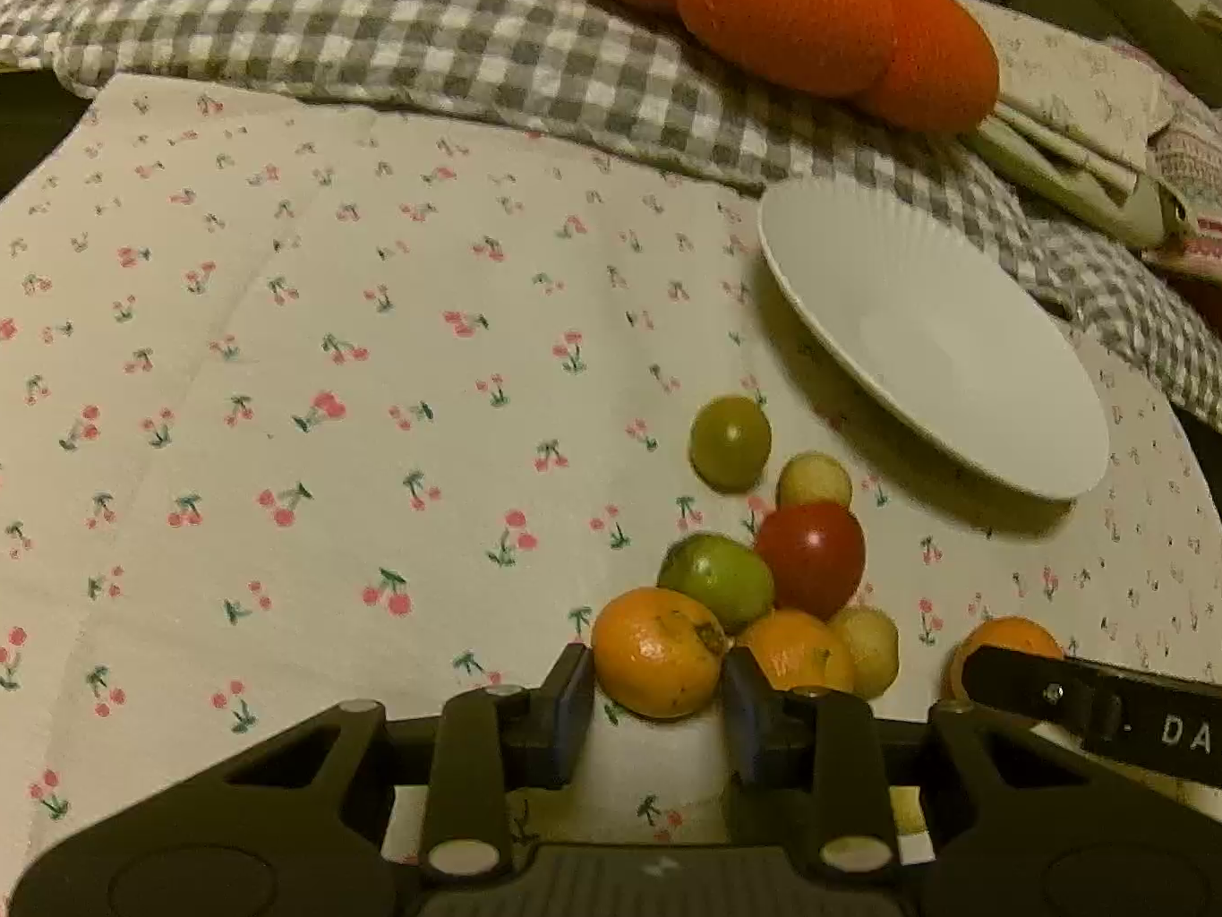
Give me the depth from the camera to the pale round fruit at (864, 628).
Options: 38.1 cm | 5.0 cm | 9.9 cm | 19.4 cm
19.4 cm
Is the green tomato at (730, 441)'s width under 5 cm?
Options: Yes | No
Yes
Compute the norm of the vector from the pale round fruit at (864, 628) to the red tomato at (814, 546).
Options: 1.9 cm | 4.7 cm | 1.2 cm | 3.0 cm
3.0 cm
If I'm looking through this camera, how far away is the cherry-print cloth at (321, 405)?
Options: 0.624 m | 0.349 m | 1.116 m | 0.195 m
0.195 m
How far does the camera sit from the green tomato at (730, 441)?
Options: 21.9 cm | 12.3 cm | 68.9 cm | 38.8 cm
21.9 cm
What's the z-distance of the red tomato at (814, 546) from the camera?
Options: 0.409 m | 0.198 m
0.198 m
